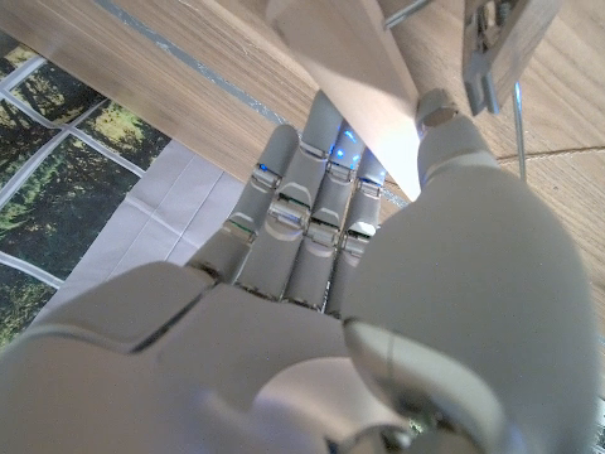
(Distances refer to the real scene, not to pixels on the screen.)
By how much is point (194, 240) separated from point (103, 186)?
16.2 centimetres

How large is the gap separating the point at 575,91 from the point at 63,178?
25.24 inches

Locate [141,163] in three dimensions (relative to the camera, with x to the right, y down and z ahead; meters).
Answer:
(-0.277, -0.102, 0.534)

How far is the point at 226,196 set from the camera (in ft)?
1.816

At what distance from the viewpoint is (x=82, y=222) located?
49.8cm

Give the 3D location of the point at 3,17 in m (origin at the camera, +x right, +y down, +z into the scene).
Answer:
(-0.425, -0.278, 0.470)

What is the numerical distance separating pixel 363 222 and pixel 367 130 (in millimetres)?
37

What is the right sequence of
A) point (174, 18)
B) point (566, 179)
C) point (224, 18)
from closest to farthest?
point (566, 179)
point (224, 18)
point (174, 18)

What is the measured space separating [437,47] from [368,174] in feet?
0.304

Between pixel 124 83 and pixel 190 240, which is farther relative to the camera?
pixel 190 240

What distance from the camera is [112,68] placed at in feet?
1.397

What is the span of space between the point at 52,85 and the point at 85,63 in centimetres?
12.5

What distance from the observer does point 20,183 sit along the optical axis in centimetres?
48.8

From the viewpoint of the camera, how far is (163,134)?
1.818ft

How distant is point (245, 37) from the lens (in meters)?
0.241

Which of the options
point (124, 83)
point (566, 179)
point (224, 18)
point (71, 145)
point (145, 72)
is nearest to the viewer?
point (566, 179)

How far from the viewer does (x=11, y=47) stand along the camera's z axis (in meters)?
0.530

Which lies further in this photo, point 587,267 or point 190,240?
point 190,240

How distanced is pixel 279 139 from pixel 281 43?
5.33 inches

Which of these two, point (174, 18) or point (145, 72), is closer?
point (174, 18)

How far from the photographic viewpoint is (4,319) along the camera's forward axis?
0.458 m

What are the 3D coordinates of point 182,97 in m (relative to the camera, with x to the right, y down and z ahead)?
(-0.153, -0.155, 0.391)

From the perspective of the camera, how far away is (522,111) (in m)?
0.161
